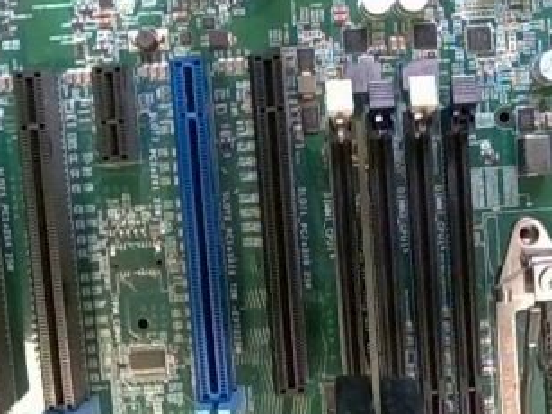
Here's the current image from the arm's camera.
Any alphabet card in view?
no
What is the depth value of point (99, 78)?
around 0.187 m
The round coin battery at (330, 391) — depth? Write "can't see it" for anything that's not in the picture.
can't see it
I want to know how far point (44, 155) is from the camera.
around 0.190 m
